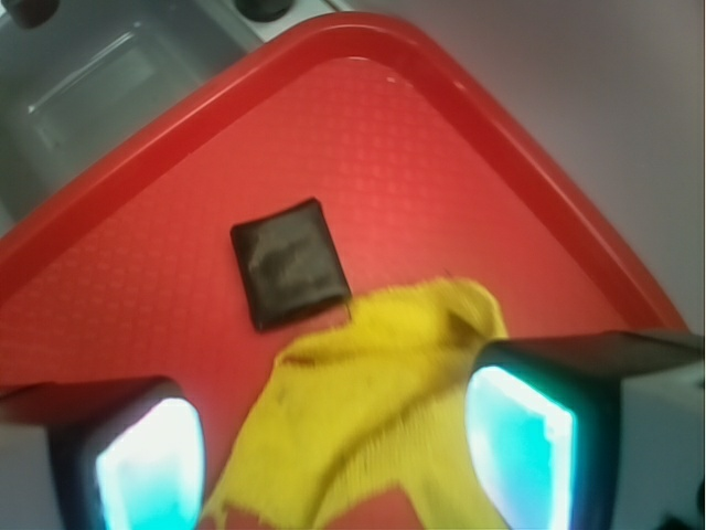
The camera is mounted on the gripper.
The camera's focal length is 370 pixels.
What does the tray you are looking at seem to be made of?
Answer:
Textured plastic
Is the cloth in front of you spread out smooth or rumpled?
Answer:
The cloth is rumpled, with visible folds and creases.
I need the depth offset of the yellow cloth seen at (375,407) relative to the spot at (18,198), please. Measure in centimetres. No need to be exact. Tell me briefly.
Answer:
Approximately -6 cm.
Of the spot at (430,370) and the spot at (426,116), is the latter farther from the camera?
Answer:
yep
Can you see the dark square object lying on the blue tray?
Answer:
There is a dark square object on a tray, but the tray is red, not blue.
